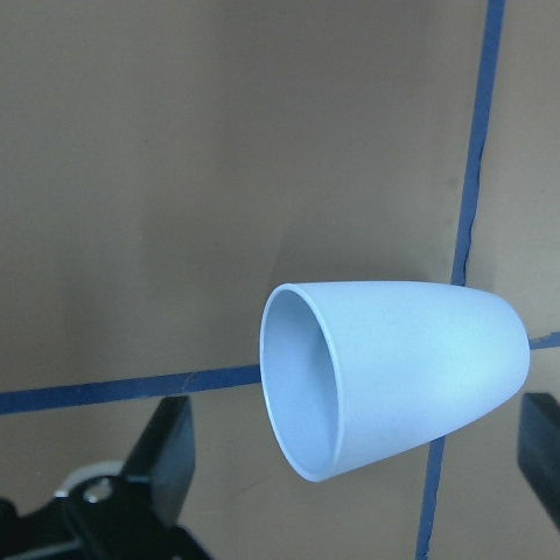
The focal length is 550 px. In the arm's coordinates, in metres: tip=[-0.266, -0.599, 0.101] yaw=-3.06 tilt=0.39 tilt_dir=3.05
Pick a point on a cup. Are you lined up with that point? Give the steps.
Cup: pixel (377, 368)
Spot straight below the gripper: (273, 320)
Offset right in the image ≈ 0.023 m
Offset up in the image ≈ -0.004 m
Image right, in the arm's axes = (cos(yaw), sin(yaw)) = (cos(-3.06), sin(-3.06)) = (-0.997, -0.082)
Image up, in the arm's axes = (-sin(yaw), cos(yaw)) = (0.082, -0.997)
Move = offset right * image right + offset up * image up = 0.023 * (-0.997, -0.082) + (-0.004) * (0.082, -0.997) = (-0.023, 0.002) m
Target = tip + move = (-0.266, -0.599) + (-0.023, 0.002) = (-0.289, -0.597) m
Length of the move = sqrt((-0.023)^2 + 0.002^2) = 0.023 m
Lined up (within 0.02 m)? 0.023 >= 0.02, so no
